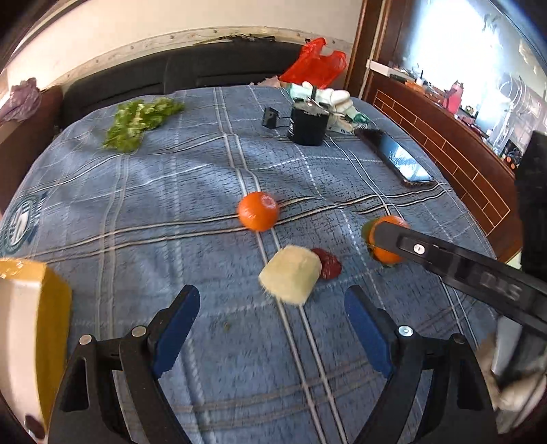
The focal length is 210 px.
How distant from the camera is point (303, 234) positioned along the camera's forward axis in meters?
0.190

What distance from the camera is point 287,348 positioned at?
13.1 cm

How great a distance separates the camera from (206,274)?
0.519 ft

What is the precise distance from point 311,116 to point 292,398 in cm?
30.9

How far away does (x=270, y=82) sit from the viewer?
34.73 inches

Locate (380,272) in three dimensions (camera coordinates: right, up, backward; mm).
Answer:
(100, -39, -174)

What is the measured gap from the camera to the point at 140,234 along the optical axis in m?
0.169

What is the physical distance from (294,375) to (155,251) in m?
0.149

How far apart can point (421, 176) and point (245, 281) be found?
297 millimetres

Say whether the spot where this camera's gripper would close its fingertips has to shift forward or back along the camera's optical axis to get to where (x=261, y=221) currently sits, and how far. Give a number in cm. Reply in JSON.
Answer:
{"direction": "forward", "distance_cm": 4.6}

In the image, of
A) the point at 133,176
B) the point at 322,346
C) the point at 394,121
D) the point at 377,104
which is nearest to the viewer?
the point at 322,346

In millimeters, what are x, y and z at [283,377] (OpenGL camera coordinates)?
(8, -101, -117)

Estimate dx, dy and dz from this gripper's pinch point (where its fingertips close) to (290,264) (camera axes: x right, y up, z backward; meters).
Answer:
(0.012, 0.011, -0.009)

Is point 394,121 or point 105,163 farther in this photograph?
point 394,121

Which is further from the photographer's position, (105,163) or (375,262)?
(105,163)

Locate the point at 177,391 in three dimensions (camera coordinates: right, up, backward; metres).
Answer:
(-0.065, -0.111, -0.100)

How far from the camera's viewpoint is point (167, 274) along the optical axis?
0.153 metres

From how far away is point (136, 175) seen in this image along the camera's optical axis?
0.695 ft

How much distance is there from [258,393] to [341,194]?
21.0 centimetres

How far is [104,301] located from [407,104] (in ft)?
4.023

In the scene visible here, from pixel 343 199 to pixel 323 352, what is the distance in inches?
6.36

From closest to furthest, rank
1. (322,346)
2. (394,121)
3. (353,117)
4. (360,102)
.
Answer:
(322,346)
(353,117)
(360,102)
(394,121)

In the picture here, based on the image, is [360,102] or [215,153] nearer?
[215,153]

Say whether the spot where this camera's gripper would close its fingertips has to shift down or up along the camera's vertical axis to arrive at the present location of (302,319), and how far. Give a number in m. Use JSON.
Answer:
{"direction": "down", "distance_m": 0.032}

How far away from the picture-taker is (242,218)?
176 mm

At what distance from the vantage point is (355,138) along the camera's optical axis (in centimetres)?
32.4

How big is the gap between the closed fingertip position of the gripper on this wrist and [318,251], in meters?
0.053
